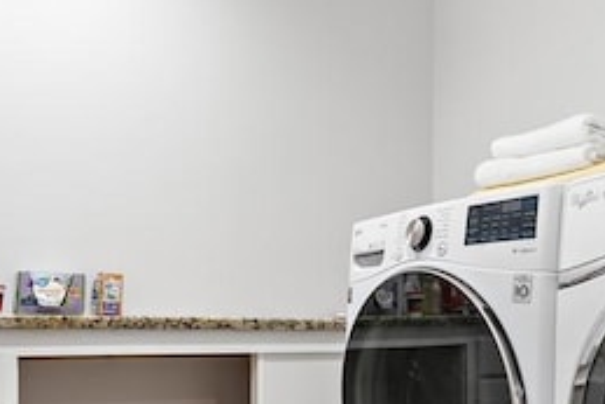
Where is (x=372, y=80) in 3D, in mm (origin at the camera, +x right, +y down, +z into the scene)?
(281, -457, 2645)

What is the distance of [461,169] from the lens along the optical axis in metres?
2.55

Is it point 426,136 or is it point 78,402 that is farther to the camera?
point 426,136

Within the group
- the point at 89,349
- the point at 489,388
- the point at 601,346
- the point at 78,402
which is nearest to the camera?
the point at 601,346

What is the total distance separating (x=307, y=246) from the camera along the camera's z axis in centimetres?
240

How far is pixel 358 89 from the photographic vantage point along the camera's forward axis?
8.55 feet

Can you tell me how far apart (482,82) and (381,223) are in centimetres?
119

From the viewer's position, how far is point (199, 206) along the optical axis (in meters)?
2.22

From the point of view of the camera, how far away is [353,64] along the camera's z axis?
2615 mm

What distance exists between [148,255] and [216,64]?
0.70 metres

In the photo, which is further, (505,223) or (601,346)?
(505,223)

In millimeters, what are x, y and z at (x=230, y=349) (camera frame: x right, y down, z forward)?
(-193, 403, 1733)

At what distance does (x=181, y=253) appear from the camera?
7.10 feet

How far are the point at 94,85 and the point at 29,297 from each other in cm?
69

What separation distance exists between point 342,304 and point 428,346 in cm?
106

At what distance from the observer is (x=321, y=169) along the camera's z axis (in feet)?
8.12

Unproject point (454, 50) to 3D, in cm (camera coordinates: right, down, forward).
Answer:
(61, -58, 267)

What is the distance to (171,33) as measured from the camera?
7.47ft

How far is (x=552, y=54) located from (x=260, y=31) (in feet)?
3.29

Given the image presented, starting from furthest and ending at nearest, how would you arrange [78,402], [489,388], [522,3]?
[522,3] > [78,402] > [489,388]

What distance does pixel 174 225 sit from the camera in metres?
2.17

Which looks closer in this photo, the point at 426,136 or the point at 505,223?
the point at 505,223

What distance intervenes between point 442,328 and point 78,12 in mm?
1522
